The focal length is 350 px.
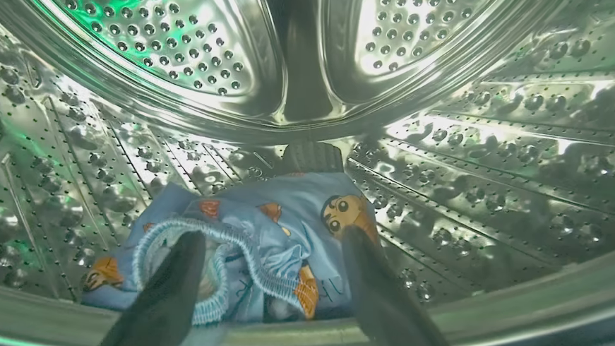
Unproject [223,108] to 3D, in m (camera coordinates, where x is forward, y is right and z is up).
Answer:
(0.322, -0.079, 0.061)

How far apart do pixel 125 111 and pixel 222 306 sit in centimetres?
21.5

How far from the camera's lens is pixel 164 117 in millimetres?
311

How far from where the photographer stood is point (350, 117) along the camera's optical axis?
33.7cm

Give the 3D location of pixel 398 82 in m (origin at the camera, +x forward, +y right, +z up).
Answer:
(0.321, 0.082, 0.082)

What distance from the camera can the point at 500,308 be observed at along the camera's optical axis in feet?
0.502

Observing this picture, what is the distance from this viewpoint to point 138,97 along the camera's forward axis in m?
0.302

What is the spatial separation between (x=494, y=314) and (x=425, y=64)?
0.734ft

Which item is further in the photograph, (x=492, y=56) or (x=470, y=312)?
(x=492, y=56)

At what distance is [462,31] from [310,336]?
0.867 feet

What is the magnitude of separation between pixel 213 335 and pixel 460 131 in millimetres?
238

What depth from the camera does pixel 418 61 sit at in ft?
1.019

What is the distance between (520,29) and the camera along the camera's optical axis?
273mm

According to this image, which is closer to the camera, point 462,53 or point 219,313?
point 219,313

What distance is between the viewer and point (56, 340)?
0.407ft

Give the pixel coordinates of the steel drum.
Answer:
[539,142]

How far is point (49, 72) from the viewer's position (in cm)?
26.2

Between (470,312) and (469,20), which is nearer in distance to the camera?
(470,312)
